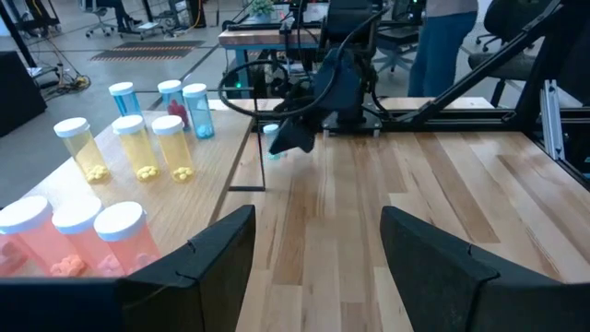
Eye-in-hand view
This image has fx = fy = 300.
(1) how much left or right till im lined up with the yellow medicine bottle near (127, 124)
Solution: From here, 16.6 centimetres to the left.
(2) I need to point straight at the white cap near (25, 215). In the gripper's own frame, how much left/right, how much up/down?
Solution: You'd move 17.5 centimetres to the left and 3.2 centimetres down.
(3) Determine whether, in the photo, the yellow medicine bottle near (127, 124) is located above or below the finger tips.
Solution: The yellow medicine bottle near (127, 124) appears above the finger tips in the photo.
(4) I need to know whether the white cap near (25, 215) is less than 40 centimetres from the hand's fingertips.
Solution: yes
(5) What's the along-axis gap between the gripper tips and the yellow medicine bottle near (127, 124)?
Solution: Looks like 17.2 centimetres.
